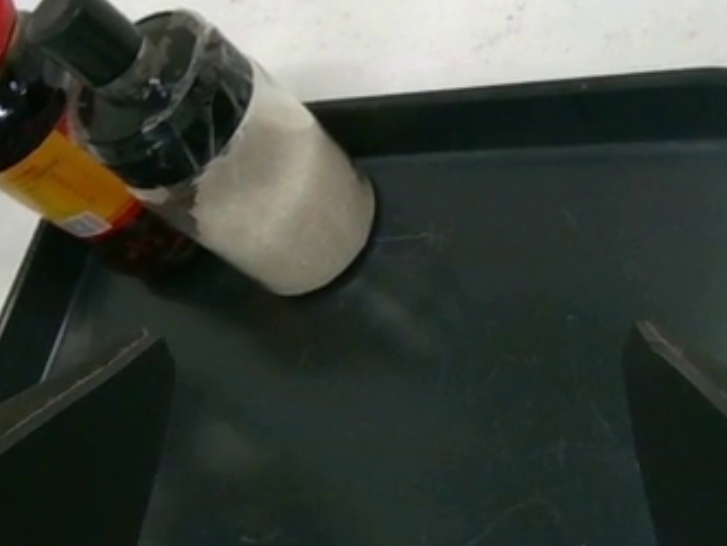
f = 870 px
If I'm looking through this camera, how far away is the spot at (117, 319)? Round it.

16 in.

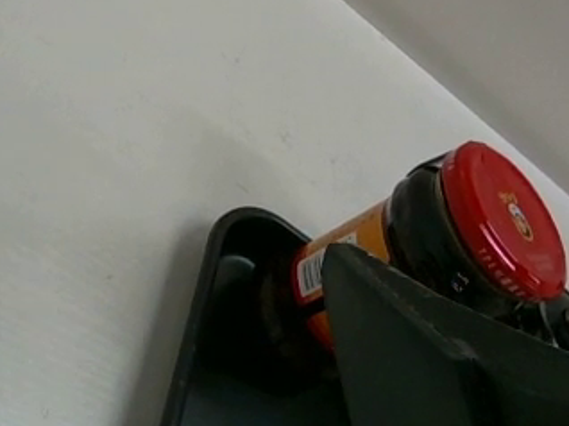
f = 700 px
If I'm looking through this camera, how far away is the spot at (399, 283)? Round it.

5 in.

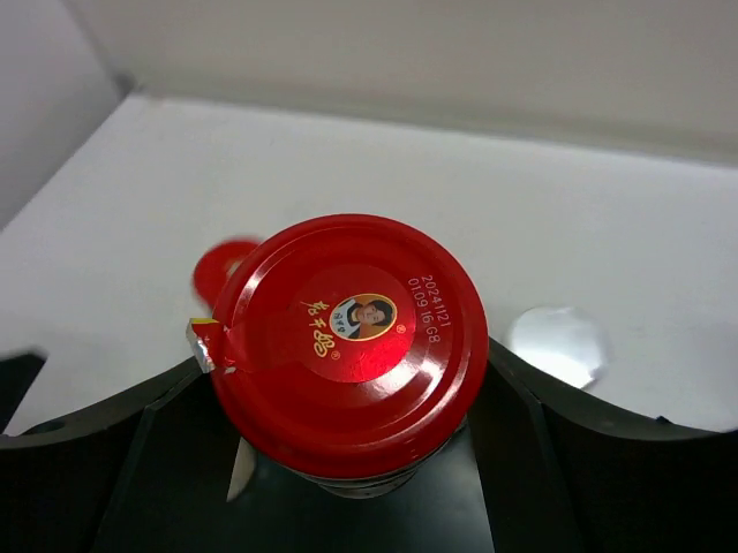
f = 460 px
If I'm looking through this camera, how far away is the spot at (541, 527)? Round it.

3 in.

